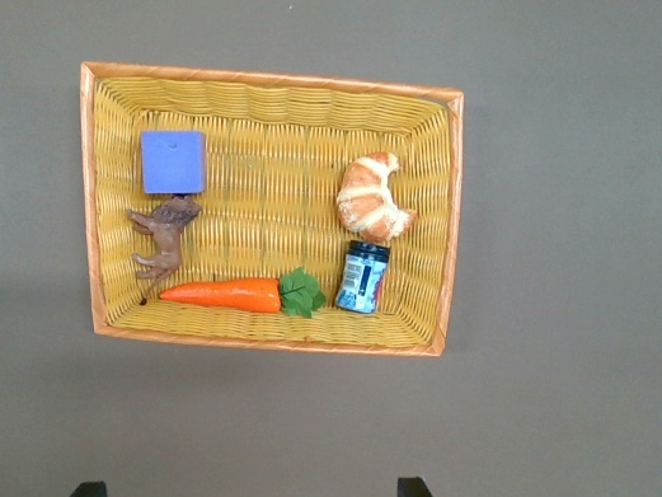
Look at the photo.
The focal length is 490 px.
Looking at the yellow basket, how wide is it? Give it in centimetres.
39.3 centimetres
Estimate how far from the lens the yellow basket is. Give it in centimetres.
56.1 centimetres
